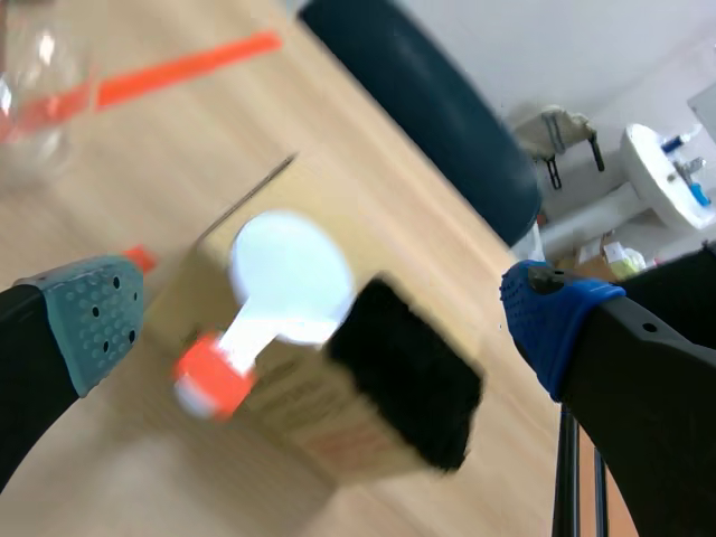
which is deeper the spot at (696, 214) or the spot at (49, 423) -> the spot at (696, 214)
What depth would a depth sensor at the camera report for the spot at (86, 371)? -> 0.09 metres
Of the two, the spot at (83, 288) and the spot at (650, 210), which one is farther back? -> the spot at (650, 210)
